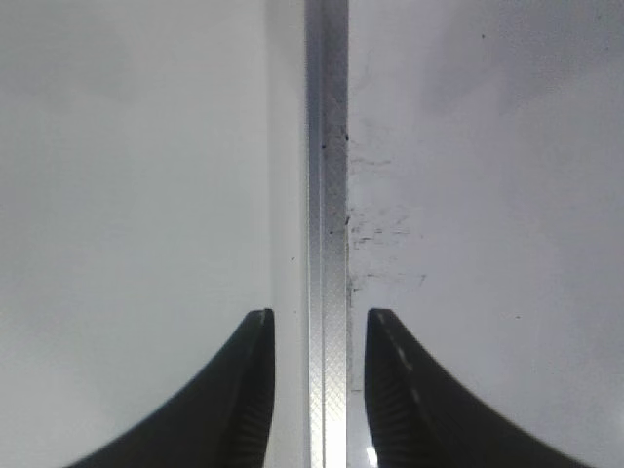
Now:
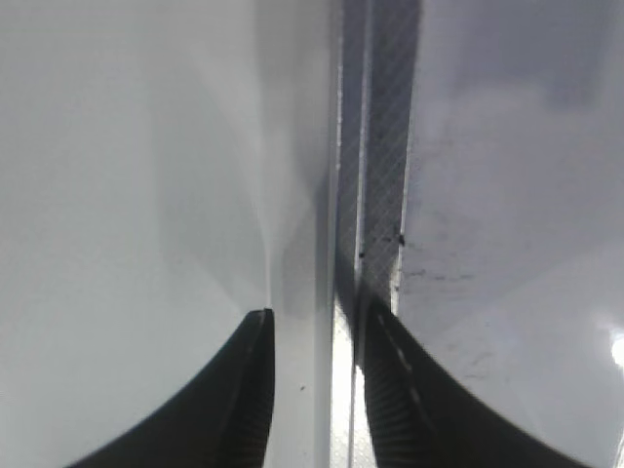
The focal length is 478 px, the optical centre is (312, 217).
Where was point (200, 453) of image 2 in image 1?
on the gripper
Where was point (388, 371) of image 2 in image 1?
on the gripper
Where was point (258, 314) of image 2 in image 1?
on the gripper
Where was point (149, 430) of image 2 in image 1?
on the gripper
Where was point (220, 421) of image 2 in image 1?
on the gripper
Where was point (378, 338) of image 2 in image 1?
on the gripper
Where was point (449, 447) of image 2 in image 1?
on the gripper
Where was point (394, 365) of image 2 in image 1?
on the gripper
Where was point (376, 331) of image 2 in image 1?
on the gripper
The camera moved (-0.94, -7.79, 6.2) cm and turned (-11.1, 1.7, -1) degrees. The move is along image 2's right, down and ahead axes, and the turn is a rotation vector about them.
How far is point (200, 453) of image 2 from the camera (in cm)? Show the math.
Same point in image 1: it moves with the camera, so can't triangulate
Depth: about 6.2 cm
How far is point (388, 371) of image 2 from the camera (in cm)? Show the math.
Same point in image 1: it moves with the camera, so can't triangulate
Depth: about 9.3 cm
